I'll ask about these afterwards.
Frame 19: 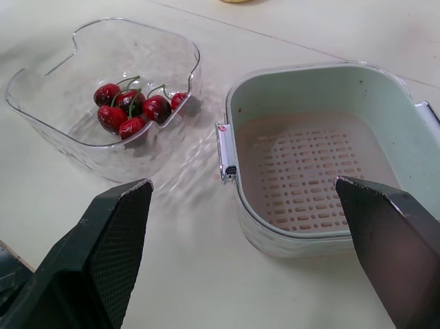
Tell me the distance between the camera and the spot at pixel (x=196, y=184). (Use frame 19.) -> The distance between the lens and the spot at pixel (x=196, y=184) is 0.257 metres.
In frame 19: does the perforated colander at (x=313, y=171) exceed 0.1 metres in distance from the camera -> yep
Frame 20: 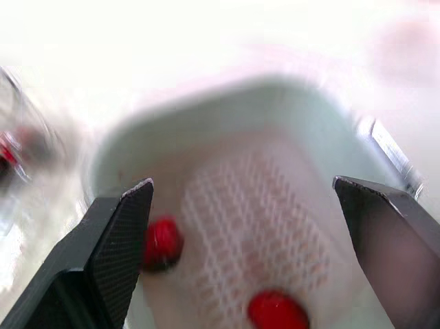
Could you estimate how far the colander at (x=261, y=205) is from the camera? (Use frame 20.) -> The colander at (x=261, y=205) has a depth from the camera of 0.186 metres.
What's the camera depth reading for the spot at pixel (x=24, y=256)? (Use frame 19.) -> From the look of it, the spot at pixel (x=24, y=256) is 0.234 metres from the camera.
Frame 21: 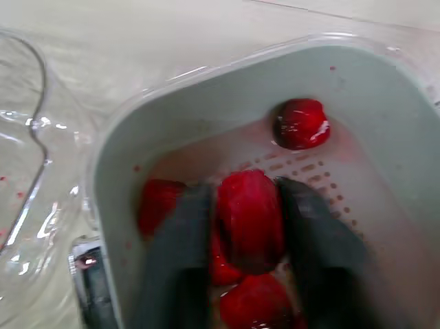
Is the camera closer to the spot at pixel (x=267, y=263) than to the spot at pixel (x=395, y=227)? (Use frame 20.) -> nope
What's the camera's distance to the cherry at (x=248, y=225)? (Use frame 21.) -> From the look of it, the cherry at (x=248, y=225) is 0.076 metres from the camera.
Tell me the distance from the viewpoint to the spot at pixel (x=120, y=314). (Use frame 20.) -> Relative to the camera, the spot at pixel (x=120, y=314) sits at a depth of 0.067 metres.
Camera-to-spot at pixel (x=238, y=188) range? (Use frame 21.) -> The range from the camera to the spot at pixel (x=238, y=188) is 0.076 metres.
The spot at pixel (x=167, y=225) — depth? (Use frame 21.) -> The estimated depth of the spot at pixel (x=167, y=225) from the camera is 0.070 metres.
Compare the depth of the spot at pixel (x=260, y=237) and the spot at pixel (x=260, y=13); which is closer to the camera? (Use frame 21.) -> Of the spot at pixel (x=260, y=13) and the spot at pixel (x=260, y=237), the one nearer the lens is the spot at pixel (x=260, y=237).
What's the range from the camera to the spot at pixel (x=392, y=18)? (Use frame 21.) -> Along the camera's viewing axis, the spot at pixel (x=392, y=18) is 0.215 metres out.
